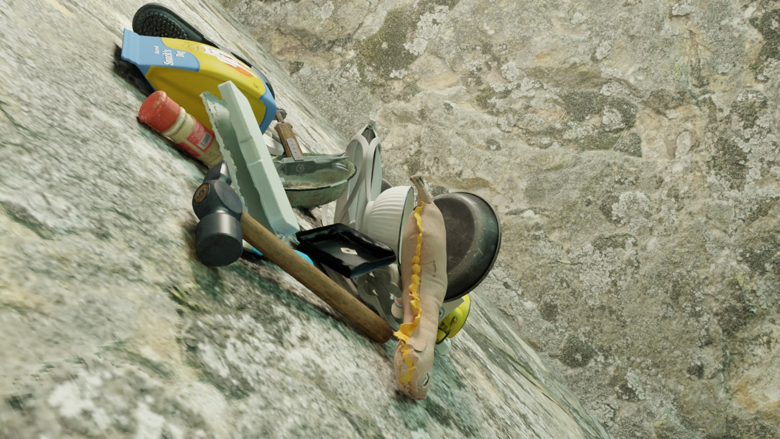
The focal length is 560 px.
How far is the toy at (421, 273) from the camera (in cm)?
70.2
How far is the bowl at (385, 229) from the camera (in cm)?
83.1
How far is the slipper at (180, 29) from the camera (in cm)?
94.5
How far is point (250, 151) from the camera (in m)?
0.652
